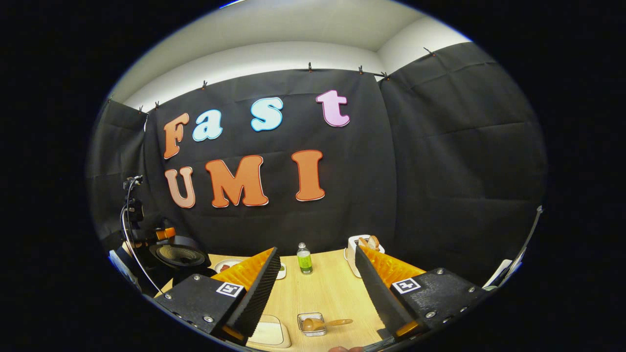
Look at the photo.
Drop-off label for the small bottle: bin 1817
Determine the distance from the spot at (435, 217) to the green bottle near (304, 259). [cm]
67.0 cm
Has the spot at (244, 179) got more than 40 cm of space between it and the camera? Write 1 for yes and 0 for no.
1
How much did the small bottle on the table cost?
The photo can't tell us what the bottle cost.
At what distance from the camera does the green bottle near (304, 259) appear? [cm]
58.0 cm
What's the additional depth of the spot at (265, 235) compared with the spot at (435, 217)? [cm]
20.1 cm
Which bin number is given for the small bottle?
The small bottle should go to bin 1817.
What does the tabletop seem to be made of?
The tabletop seems to be made of light-coloured wood.
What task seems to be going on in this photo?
A gripper reaching over items on a table.
